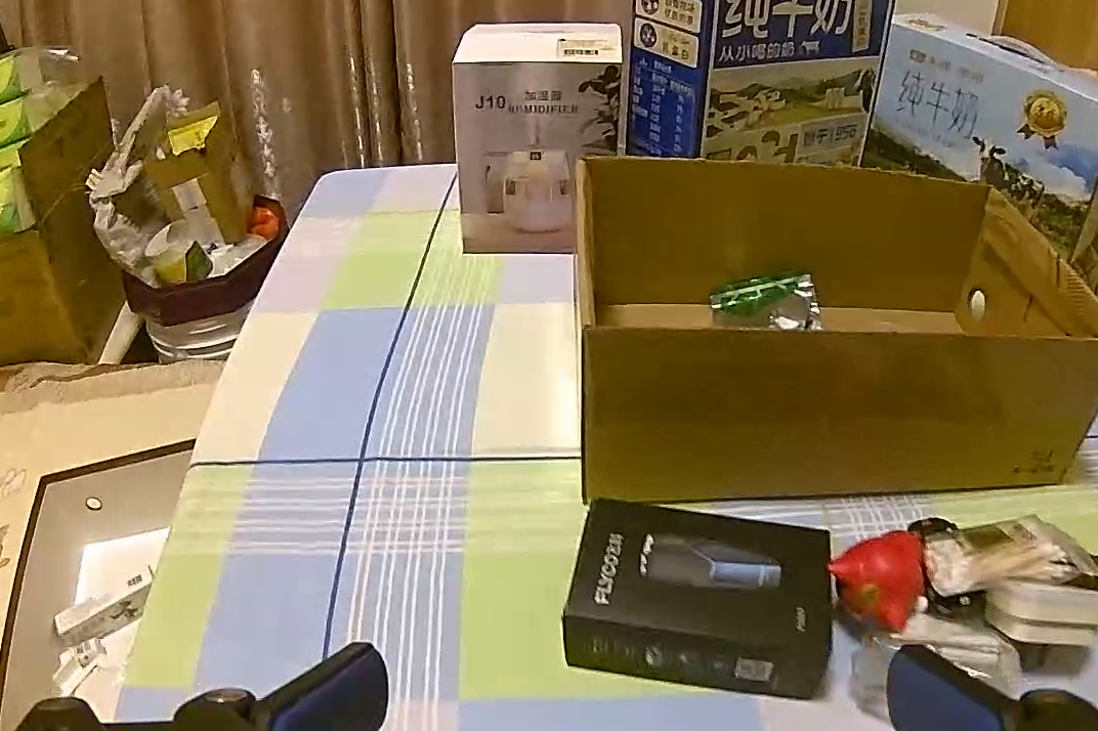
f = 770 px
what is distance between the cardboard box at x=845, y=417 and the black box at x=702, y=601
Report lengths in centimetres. 14.0
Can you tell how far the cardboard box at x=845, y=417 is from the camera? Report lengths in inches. 16.5
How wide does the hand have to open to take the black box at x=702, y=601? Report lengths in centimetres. 8.8
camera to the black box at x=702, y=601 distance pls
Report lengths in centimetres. 35.8
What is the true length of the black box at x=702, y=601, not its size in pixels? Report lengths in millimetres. 127
